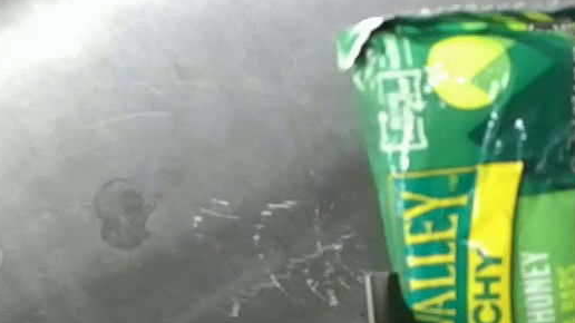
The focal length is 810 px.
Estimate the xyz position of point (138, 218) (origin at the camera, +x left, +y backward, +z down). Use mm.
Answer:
(50, -275, 20)

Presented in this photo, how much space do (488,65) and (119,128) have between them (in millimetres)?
159

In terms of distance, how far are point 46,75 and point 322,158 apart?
0.092m

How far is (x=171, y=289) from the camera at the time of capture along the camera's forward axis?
0.918 feet

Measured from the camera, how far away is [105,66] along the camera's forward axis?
0.868 feet

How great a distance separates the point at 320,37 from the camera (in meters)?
0.252

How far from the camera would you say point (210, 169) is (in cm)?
26.8

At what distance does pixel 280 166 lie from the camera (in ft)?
0.865

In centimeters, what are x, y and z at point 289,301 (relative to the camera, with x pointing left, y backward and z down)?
(-0.1, -27.5, 4.8)

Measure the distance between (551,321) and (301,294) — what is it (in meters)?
0.139

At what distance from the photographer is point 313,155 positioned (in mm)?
261

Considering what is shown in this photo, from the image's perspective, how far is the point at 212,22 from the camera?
0.841 ft

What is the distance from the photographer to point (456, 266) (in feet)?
0.462

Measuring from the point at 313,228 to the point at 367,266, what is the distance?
0.86 inches

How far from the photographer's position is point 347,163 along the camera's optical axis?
0.853 feet

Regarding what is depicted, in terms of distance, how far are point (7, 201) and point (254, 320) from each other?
9.2 cm

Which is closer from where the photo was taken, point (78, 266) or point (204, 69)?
point (204, 69)

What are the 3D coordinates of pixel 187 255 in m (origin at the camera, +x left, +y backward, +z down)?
(0.034, -0.276, 0.032)

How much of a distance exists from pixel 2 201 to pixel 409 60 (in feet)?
0.610
